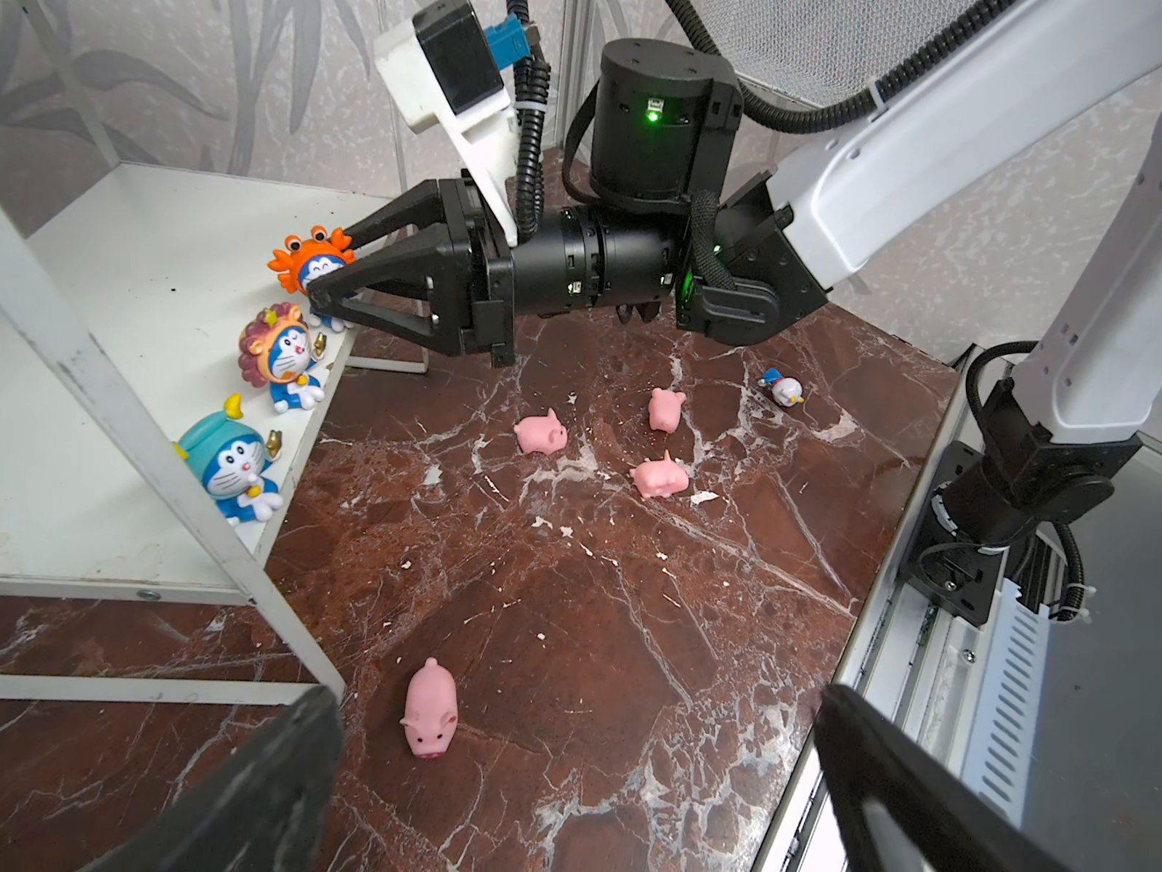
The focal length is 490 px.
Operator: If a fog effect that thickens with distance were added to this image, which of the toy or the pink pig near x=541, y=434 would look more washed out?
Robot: the pink pig
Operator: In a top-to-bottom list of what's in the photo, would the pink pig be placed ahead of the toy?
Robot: yes
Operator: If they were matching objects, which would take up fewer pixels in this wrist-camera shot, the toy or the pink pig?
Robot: the pink pig
